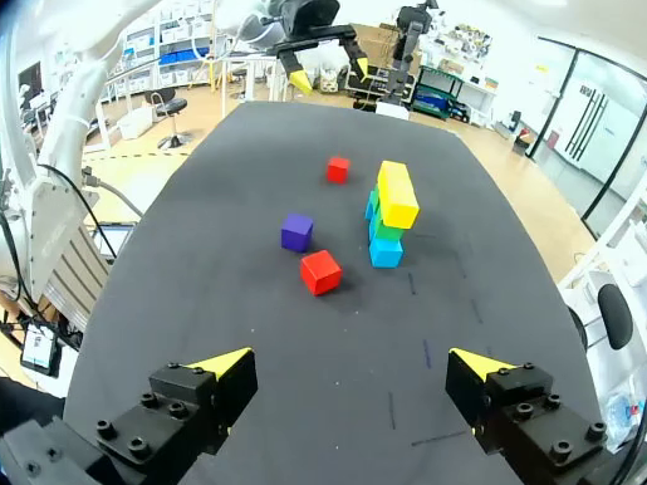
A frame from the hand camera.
(1) Does moving the yellow cube near <396, 192> leftward, as the camera sees it, eat into the gap between it and the purple cube near <295, 234>?
Solution: yes
(2) Which way in the image should the yellow cube near <396, 192> be dragged so it ends up nearer the purple cube near <295, 234>, left or right?
Solution: left
